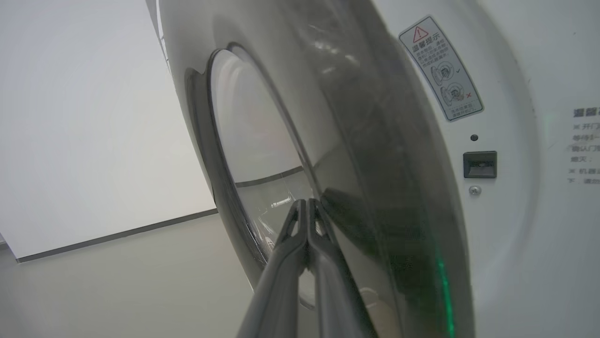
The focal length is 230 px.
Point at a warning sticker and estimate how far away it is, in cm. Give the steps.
Position in the image: (423, 39)
Edges: (415, 24), (468, 115)
Span in the image = √((468 − 415)² + (115 − 24)²) = 105 px
Actual span ≈ 6.8 cm
Distance = focal length × actual span / span in the image = 230 × 6.8 / 105 = 14.9 cm
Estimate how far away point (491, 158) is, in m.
0.15
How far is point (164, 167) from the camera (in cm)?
154.2
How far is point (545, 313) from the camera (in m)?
0.14
